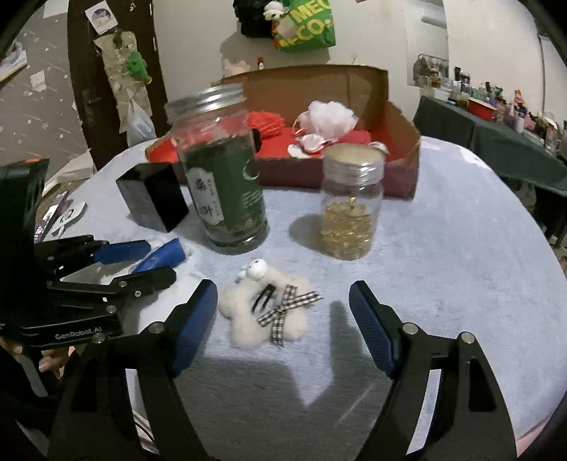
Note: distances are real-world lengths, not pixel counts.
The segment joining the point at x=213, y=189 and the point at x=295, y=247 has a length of 7.9 cm.
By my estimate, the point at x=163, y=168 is 19.0 cm from the camera.
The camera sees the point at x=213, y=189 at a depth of 14.1 cm.
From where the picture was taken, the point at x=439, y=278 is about 13.1 cm away.
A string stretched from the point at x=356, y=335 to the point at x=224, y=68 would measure 161.6 cm.
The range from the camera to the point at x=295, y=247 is 17.7 cm.
